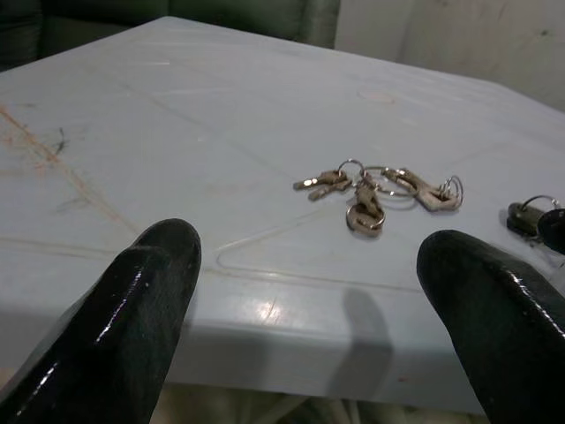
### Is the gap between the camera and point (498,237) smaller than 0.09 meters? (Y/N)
N

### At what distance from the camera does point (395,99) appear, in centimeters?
Looks like 49.8 centimeters.

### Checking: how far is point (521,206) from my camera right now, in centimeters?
Point (521,206) sits about 24.4 centimeters away.

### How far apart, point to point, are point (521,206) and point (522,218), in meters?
Around 0.015 meters.

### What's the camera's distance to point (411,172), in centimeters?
I'd estimate 27.8 centimeters.

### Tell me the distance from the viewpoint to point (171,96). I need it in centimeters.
Roughly 35.0 centimeters.

